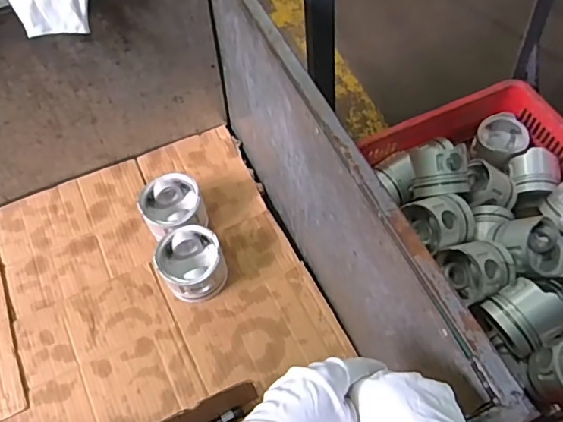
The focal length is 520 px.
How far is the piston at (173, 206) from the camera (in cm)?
91.4
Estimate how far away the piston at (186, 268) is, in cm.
86.4
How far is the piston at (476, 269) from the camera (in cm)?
90.2
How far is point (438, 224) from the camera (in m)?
0.896
